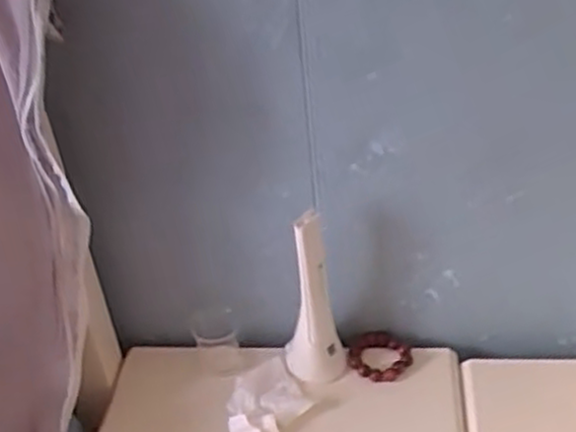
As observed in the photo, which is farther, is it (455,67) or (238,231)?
(238,231)

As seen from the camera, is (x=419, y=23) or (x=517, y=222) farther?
(x=517, y=222)

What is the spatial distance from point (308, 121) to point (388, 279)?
278mm

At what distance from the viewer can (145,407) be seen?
114.3 centimetres

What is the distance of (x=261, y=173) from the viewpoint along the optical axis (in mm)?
1054

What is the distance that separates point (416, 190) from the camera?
1032mm

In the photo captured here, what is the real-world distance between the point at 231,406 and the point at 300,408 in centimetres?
9.5

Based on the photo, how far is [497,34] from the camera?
876mm

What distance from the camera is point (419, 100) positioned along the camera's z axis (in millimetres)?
944

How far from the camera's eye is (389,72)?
0.93 meters

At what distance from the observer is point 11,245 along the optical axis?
0.98m

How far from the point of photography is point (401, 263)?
1112mm

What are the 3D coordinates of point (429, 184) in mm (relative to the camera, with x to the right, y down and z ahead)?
(188, -41, 1028)

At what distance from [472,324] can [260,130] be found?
43.6 centimetres

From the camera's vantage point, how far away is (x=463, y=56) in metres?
0.90

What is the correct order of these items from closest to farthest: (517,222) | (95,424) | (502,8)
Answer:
(502,8) → (517,222) → (95,424)

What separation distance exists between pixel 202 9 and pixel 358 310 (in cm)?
49.1

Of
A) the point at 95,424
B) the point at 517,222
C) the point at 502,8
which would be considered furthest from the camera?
the point at 95,424

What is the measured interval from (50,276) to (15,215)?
92 millimetres

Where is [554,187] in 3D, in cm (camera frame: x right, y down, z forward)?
(35.3, -3.7, 101.7)

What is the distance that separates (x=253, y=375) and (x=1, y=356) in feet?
1.12

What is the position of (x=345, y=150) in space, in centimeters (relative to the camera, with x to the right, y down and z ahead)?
(7.4, -8.4, 99.8)

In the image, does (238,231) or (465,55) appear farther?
(238,231)
